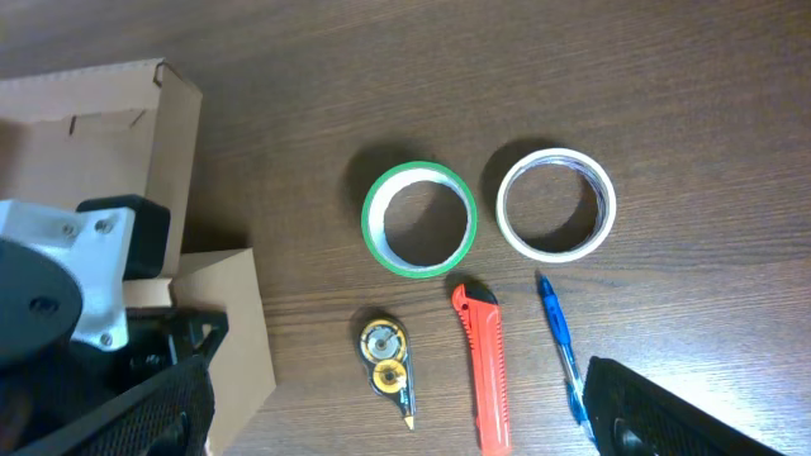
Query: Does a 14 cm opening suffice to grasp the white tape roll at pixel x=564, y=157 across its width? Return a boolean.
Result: true
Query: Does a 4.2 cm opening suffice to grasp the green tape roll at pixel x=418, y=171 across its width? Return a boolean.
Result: false
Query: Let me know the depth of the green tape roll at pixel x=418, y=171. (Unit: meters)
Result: about 0.32 m
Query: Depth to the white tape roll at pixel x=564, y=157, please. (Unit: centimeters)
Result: about 33 cm
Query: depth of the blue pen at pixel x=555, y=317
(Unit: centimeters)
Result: about 33 cm
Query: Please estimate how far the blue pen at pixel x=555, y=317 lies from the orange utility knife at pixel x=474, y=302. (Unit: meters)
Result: about 0.07 m
